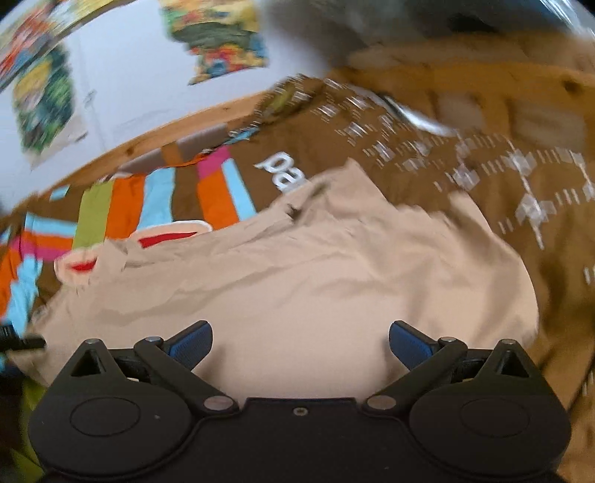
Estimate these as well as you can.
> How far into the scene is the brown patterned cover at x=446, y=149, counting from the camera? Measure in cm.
The brown patterned cover at x=446, y=149 appears at a camera distance of 33cm.
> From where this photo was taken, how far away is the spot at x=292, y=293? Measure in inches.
The z-distance from the camera to the spot at x=292, y=293 is 10in.
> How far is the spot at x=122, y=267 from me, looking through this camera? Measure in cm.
From where the picture was taken, the spot at x=122, y=267 is about 39cm away.
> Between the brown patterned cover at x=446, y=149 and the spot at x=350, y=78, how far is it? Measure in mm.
Measured point to point, the spot at x=350, y=78 and the brown patterned cover at x=446, y=149 are 490mm apart.
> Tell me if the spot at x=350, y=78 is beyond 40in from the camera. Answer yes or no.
no
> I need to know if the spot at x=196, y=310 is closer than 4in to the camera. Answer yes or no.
no
